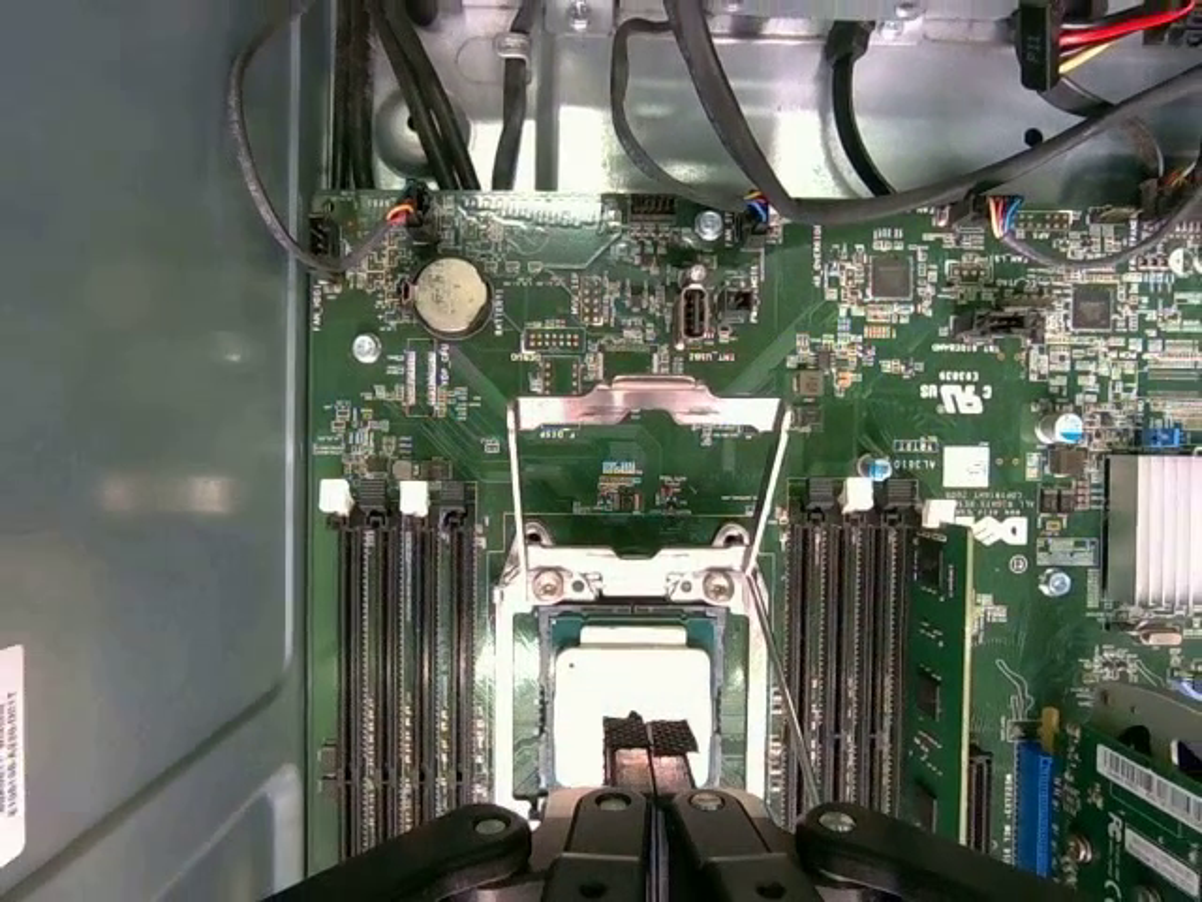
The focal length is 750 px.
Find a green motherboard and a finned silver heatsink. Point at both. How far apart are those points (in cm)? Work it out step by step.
Green motherboard: at (611, 423), depth ≈ 20.2 cm
Finned silver heatsink: at (1154, 521), depth ≈ 19.6 cm
Offset across the image ≈ 14.7 cm
Depth offset = 20.2 − 19.6 = 0.6 cm
Straight-line distance = √(offset across the image² + depth offset²) = √(14.7² + 0.6²) = 14.7 cm
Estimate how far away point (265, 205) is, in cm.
16.6
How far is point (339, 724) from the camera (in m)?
0.201
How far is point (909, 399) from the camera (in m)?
0.207
